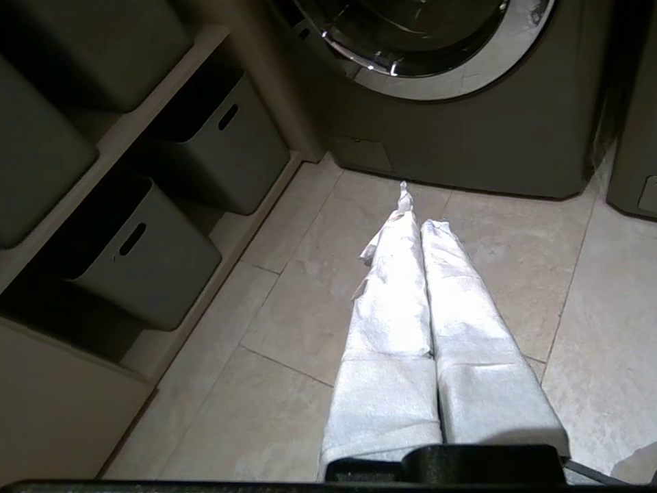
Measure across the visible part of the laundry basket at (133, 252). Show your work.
Physical size ~ 25.4 cm
Opposite edges: (104, 298), (168, 198)
Apparent size = sqrt((168 - 104)**2 + (298 - 198)**2) = 119 px
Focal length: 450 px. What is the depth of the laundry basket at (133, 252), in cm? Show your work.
Depth = focal length * physical size / apparent size = 450 * 25.4 / 119 = 96.1 cm
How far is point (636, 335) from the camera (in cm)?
86.6
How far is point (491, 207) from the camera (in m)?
1.119
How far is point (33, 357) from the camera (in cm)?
84.3
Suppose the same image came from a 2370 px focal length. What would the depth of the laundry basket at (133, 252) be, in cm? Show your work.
Depth = focal length * physical size / apparent size = 2370 * 25.4 / 119 = 505.9 cm
